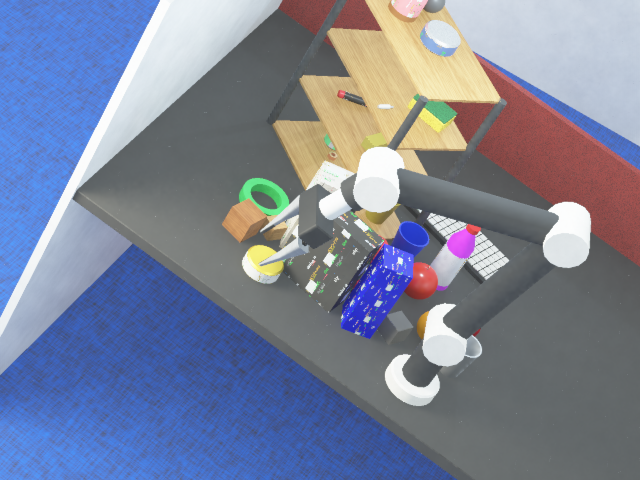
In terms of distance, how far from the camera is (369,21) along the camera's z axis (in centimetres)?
461.4

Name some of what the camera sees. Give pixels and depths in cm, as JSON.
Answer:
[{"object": "can", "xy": [440, 38], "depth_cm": 401.7}]

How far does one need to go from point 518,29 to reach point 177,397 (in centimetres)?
219.8

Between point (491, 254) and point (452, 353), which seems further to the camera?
point (491, 254)

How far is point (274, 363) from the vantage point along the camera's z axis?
196.26 inches

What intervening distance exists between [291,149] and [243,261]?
434mm

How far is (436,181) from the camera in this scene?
363.0 cm

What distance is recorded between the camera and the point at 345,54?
13.624 feet

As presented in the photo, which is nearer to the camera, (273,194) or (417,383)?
(417,383)

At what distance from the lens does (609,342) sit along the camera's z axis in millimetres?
4377

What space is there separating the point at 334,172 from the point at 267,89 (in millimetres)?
530

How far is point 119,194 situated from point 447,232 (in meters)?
0.82

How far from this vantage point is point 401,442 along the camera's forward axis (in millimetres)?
4993

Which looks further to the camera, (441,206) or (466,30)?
(466,30)

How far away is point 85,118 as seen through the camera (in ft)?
17.45

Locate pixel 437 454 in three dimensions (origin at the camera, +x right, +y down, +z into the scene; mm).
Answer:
(242, 442, 3879)

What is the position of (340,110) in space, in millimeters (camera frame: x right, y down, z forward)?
(46, -293, 4262)

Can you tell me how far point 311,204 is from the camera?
3.71 metres
